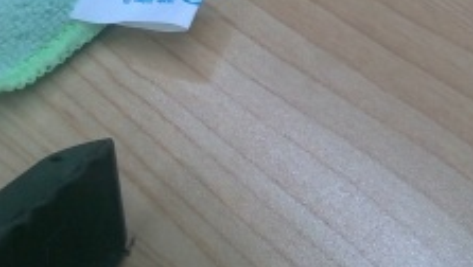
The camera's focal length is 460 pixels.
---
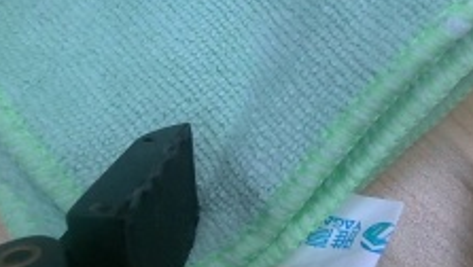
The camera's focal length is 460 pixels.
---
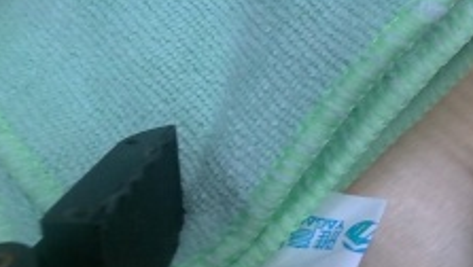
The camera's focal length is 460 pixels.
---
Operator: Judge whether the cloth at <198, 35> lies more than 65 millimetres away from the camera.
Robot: yes
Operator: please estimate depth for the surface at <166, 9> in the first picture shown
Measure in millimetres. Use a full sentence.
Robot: Along the camera's viewing axis, the surface at <166, 9> in the first picture shown is 113 millimetres out.
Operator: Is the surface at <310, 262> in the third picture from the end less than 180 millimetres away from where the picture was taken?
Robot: yes
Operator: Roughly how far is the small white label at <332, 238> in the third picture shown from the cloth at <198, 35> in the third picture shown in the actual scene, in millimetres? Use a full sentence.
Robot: The cloth at <198, 35> in the third picture shown lies at a distance from the small white label at <332, 238> in the third picture shown of about 50 millimetres.
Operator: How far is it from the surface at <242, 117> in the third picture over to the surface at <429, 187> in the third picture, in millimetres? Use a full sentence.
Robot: As the crow flies, the surface at <242, 117> in the third picture to the surface at <429, 187> in the third picture is 49 millimetres.
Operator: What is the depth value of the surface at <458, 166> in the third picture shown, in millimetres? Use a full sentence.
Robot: The surface at <458, 166> in the third picture shown has a depth from the camera of 103 millimetres.
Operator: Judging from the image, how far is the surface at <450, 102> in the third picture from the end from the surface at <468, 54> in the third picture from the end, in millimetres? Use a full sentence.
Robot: Taking depth into account, the surface at <450, 102> in the third picture from the end and the surface at <468, 54> in the third picture from the end are 16 millimetres apart.
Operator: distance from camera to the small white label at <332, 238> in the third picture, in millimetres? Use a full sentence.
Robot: The camera is separated from the small white label at <332, 238> in the third picture by 88 millimetres.
